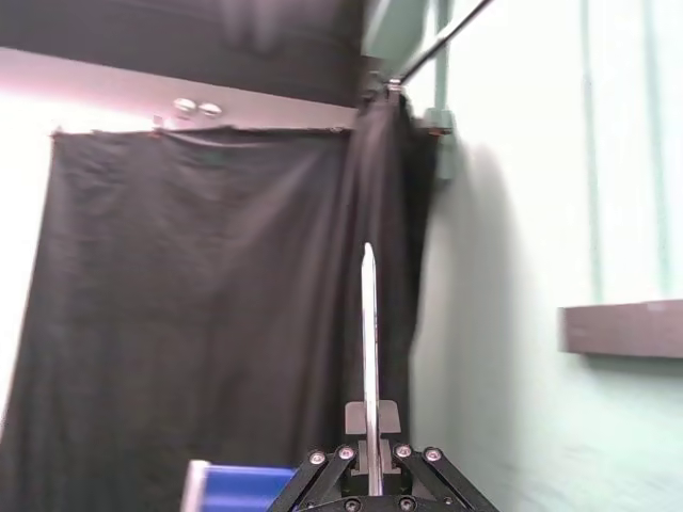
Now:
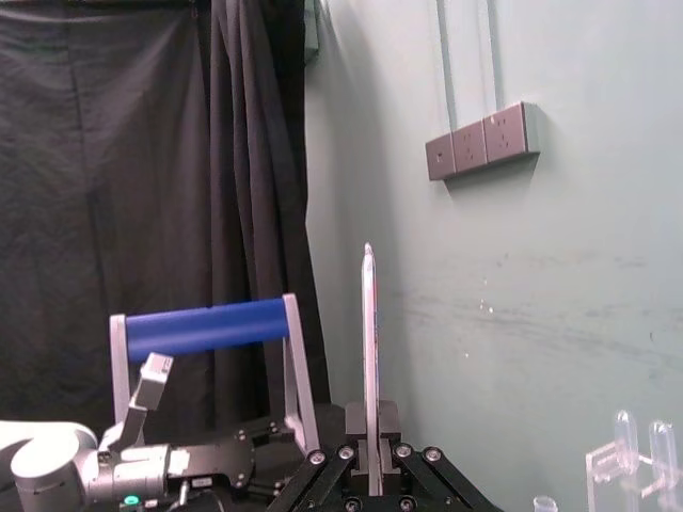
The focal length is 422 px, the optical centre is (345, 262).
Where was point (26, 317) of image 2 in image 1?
[137, 399]
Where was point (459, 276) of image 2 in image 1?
[593, 478]
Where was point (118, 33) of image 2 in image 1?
[270, 157]
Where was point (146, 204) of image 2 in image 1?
[261, 311]
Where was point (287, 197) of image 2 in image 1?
[397, 334]
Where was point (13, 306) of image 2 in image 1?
[129, 387]
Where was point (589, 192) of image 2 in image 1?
out of view
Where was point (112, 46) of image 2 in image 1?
[262, 167]
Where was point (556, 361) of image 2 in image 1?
out of view
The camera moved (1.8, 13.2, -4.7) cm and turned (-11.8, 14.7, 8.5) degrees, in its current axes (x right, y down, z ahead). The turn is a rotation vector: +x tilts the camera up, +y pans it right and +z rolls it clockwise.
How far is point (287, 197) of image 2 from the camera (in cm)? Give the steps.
In image 1: (397, 334)
Lens distortion: small
With the camera's turn undone = (397, 334) rotated by (11.8, -14.7, -8.5) degrees = (292, 246)
Shift in y = 246 - 197 = 49 px
Pixels from centre = 246 - 262 = -16 px
Depth = (focal length * move down - pixels from centre * move ahead) / shift = (422 * 13.2 - (-16) * (-4.7)) / 49 = (5570.4 - 75.2) / 49 = 5495.2 / 49 = 112.1 cm
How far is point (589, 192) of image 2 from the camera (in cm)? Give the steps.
In image 1: out of view, so can't triangulate
Depth ~ 65.9 cm
